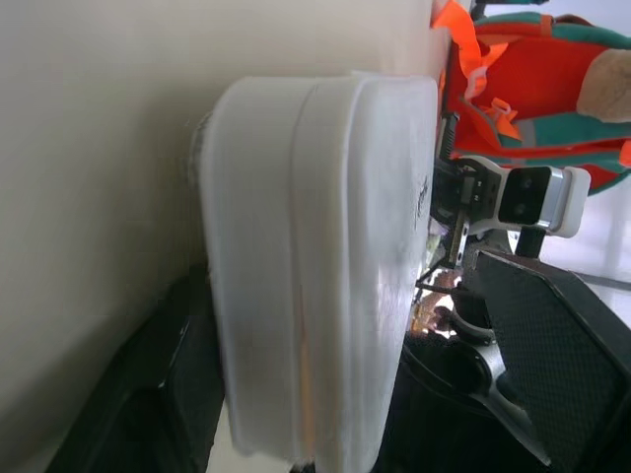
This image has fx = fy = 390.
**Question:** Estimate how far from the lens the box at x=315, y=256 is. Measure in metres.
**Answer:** About 0.062 metres.

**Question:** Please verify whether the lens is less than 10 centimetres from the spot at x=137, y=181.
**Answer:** Yes.

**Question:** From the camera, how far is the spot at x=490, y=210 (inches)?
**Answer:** About 12.4 inches.

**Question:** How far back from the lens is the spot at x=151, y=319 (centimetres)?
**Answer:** About 6.7 centimetres.

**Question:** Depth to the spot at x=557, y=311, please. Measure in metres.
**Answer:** About 0.067 metres.

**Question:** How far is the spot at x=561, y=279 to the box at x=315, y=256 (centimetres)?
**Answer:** About 4.8 centimetres.

